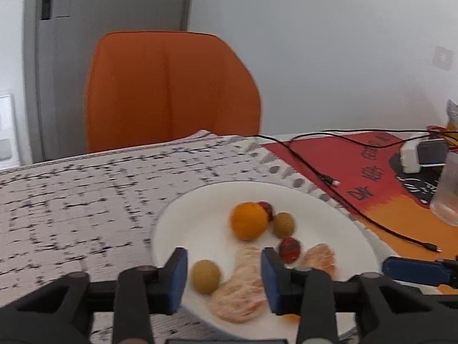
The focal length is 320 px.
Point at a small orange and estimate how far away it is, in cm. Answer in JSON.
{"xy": [249, 219], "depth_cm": 30.3}
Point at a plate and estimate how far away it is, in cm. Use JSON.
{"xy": [195, 221], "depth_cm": 30.5}
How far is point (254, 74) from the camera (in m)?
1.255
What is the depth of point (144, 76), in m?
0.685
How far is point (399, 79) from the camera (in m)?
0.753
